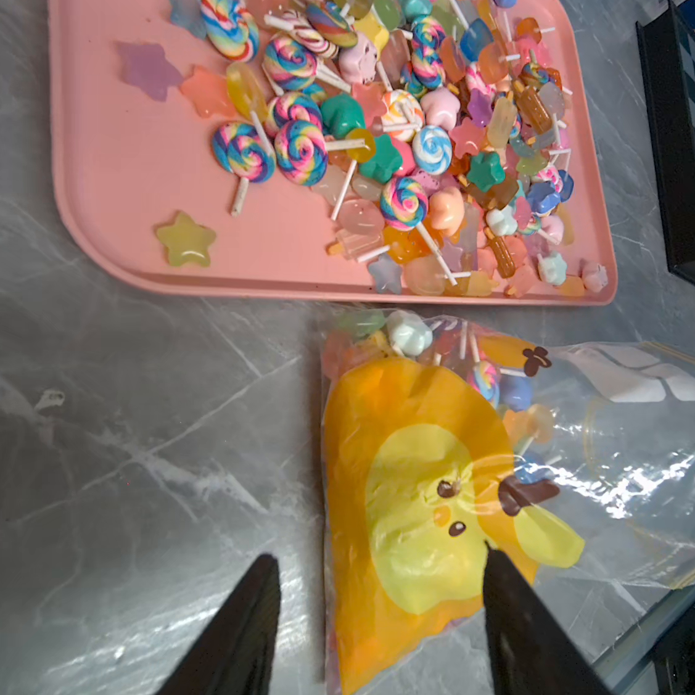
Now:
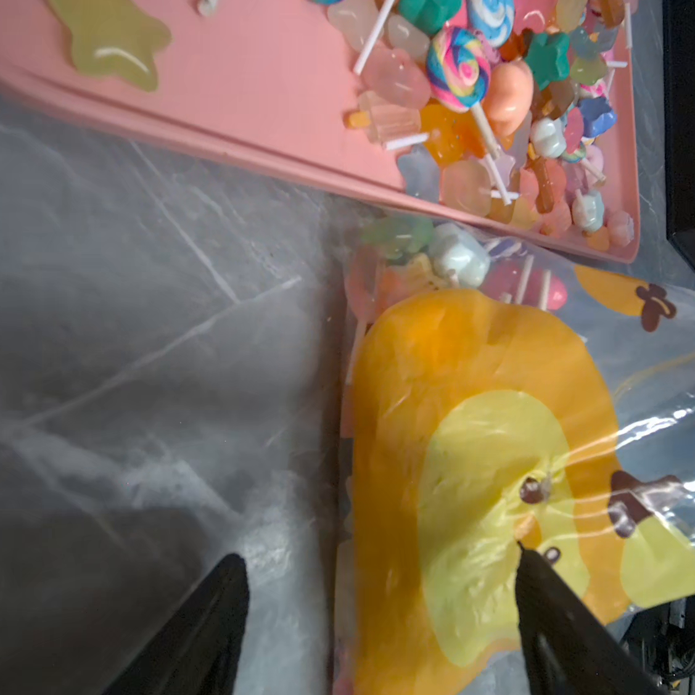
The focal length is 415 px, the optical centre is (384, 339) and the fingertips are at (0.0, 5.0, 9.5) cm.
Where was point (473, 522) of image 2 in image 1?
[402, 511]
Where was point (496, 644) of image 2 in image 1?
[447, 605]
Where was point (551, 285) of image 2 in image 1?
[476, 347]
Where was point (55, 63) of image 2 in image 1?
[161, 265]
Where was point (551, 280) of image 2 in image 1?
[475, 343]
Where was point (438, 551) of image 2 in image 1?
[379, 532]
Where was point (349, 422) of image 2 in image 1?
[325, 450]
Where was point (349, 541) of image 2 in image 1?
[328, 529]
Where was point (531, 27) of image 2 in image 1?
[470, 152]
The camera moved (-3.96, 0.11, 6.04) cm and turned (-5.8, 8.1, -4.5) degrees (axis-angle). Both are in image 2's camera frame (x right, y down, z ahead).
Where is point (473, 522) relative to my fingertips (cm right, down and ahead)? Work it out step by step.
In image 1: (402, 511)
Lens distortion: small
Without the rotation = (402, 511) rotated by (5.8, -8.1, 4.5) degrees = (332, 463)
Disparity in x = 332 - 473 = -141 px
Pixels from centre = 332 - 384 = -52 px
Depth = (focal length * move right - pixels from centre * move ahead) / disparity = (415 * (-3.96) - (-52) * 6.04) / (-141) = (-1643.4 - (-314.08)) / (-141) = -1329.32 / (-141) = 9.4 cm
Right of the camera ≈ 2.0 cm
Down from the camera ≈ 3.9 cm
Offset = (right, down, depth) - fingertips = (2.0, 3.9, 9.4) - (0.0, 5.0, 9.5) = (2.0, -1.1, -0.1) cm
Between the fingers? maybe
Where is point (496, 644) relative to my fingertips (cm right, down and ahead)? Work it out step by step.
In image 1: (447, 605)
Lens distortion: small
Without the rotation = (447, 605) rotated by (5.8, -8.1, 4.5) degrees = (368, 549)
Disparity in x = 368 - 496 = -128 px
Pixels from centre = 368 - 384 = -16 px
Depth = (focal length * move right - pixels from centre * move ahead) / disparity = (415 * (-3.96) - (-16) * 6.04) / (-128) = (-1643.4 - (-96.64)) / (-128) = -1546.76 / (-128) = 12.1 cm
Right of the camera ≈ 3.3 cm
Down from the camera ≈ 8.4 cm
Offset = (right, down, depth) - fingertips = (3.3, 8.4, 12.1) - (0.0, 5.0, 9.5) = (3.3, 3.4, 2.6) cm
Between the fingers? no
